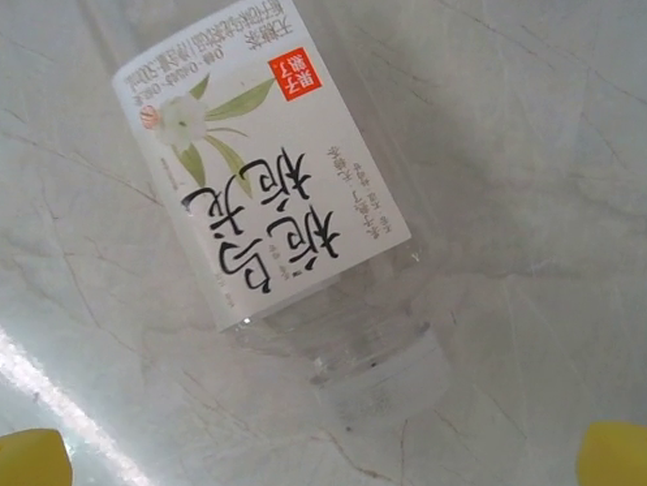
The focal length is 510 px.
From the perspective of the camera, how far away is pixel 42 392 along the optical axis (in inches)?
7.20

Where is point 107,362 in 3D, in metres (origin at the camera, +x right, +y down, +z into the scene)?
(-0.079, 0.044, 0.183)

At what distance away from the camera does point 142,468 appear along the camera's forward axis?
178mm

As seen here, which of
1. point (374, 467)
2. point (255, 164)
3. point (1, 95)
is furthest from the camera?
point (1, 95)

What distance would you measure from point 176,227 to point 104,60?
0.098 metres

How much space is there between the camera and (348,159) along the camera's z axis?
13.7 centimetres

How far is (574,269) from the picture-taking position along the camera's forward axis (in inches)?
7.10

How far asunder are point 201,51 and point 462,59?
0.100 m

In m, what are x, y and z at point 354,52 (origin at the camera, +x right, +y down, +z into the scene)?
(0.012, -0.071, 0.194)

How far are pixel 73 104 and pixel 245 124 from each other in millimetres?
97

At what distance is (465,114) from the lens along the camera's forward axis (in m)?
0.189

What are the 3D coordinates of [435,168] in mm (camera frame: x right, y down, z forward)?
(41, -27, 187)

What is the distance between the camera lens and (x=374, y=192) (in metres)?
0.136

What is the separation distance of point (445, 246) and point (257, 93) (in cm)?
8.6

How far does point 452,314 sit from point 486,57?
0.313ft

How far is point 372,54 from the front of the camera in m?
0.194

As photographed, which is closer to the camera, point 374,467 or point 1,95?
point 374,467

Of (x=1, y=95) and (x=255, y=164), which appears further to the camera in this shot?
(x=1, y=95)

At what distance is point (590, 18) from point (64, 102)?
20.1cm

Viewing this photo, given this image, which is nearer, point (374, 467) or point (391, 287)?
point (391, 287)

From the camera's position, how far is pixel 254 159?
138 mm

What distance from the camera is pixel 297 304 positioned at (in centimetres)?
13.8

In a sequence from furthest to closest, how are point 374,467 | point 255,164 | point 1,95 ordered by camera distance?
1. point 1,95
2. point 374,467
3. point 255,164
